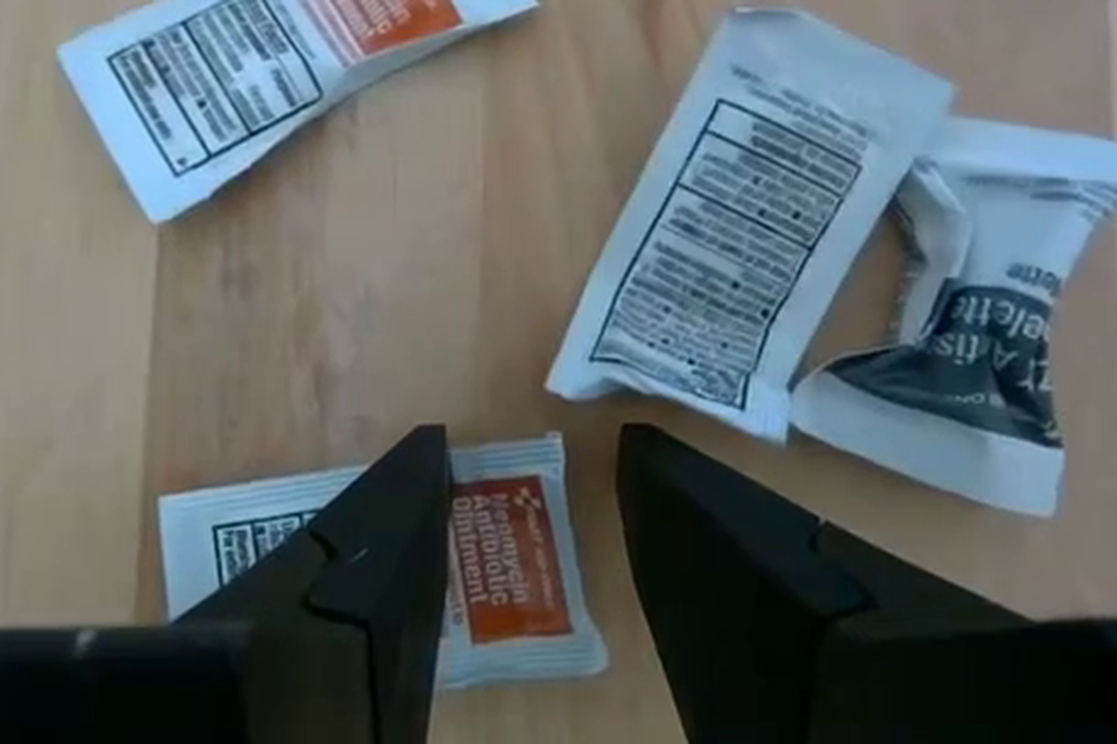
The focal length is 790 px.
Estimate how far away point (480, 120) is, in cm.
11.1
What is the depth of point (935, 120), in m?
0.100
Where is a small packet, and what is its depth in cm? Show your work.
Position in the image: (928, 404)
Endpoints: (918, 479), (1006, 126)
Size in pixels = √((1006 - 918)² + (479 - 126)²) = 364 px
Physical size ≈ 4.7 cm
Depth = focal length × physical size / size in pixels = 790 × 4.7 / 364 = 10.2 cm
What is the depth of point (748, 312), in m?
0.102
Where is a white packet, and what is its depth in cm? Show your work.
Position in the image: (811, 113)
Endpoints: (668, 396), (847, 34)
Size in pixels = √((847 - 668)² + (396 - 34)²) = 404 px
Physical size ≈ 5.2 cm
Depth = focal length × physical size / size in pixels = 790 × 5.2 / 404 = 10.2 cm
